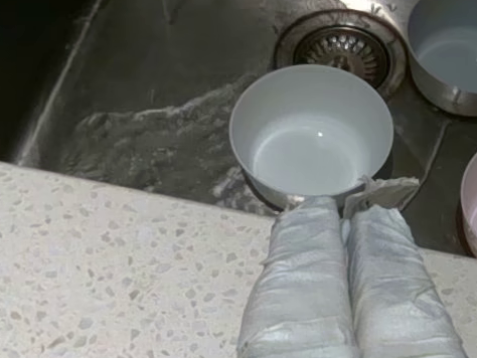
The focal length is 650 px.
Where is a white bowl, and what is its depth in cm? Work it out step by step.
Position in the image: (312, 131)
Edges: (245, 171), (375, 92)
Size in pixels = sqrt((375 - 245)^2 + (171 - 92)^2) = 152 px
Real size: about 12.2 cm
Depth = focal length * real size / size in pixels = 650 * 12.2 / 152 = 52.2 cm
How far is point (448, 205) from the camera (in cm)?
52.8
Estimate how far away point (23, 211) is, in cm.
24.1
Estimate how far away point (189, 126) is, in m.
0.548
